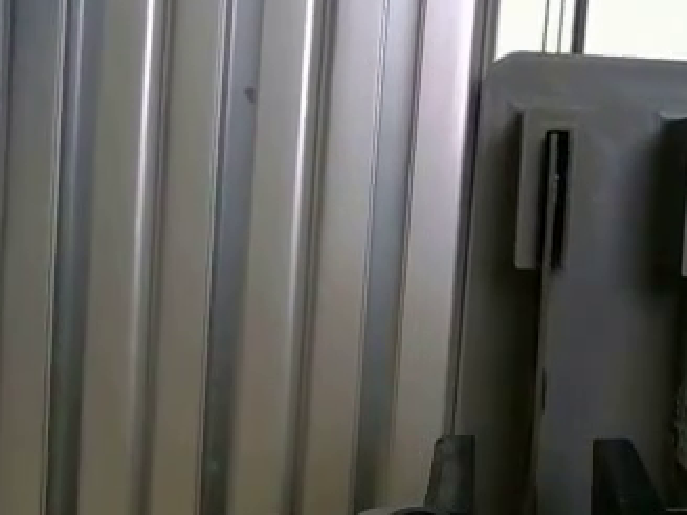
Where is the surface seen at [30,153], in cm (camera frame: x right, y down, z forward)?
(-7.8, -2.7, 22.1)

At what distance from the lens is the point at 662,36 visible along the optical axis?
0.193m

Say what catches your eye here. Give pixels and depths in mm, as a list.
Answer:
- ram (537, 344): 194 mm
- holder (639, 114): 190 mm

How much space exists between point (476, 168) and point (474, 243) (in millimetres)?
19

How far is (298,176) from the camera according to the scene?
0.211 meters

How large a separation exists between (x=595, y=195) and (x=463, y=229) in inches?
1.33

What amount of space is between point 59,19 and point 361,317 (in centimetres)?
10.6

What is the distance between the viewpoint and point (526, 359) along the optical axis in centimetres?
20.2

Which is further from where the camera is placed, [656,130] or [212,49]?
[212,49]

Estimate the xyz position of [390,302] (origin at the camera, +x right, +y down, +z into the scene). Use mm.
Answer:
(12, 11, 212)

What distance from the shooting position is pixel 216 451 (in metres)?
0.221

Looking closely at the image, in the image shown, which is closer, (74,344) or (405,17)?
(405,17)

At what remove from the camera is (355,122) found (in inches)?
8.19

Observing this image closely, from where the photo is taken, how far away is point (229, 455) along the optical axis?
0.221 m

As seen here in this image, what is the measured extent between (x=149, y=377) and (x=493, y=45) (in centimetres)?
12.2

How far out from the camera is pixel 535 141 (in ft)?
0.567

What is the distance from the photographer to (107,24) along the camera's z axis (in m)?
0.215
